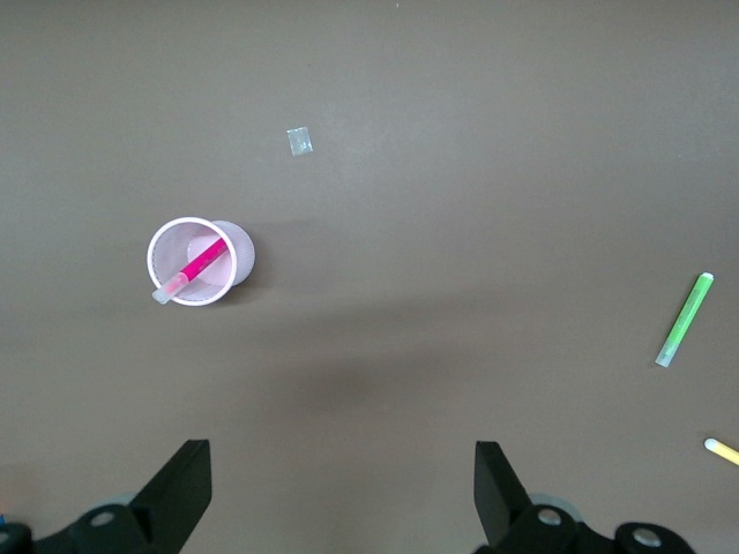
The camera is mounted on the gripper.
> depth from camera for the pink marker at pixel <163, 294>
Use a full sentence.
From the lens, the pink marker at pixel <163, 294> is about 17.7 inches away.
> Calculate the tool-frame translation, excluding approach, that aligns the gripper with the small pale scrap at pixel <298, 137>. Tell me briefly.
Move the gripper 3.1 inches left and 7.9 inches up.
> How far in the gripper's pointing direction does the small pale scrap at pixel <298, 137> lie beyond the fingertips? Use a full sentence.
The approach depth from the fingertips to the small pale scrap at pixel <298, 137> is about 15.0 inches.
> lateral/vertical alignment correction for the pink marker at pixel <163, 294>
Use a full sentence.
Lining the jaws up with the pink marker at pixel <163, 294> requires a translation of 7.9 inches left and 0.9 inches up.
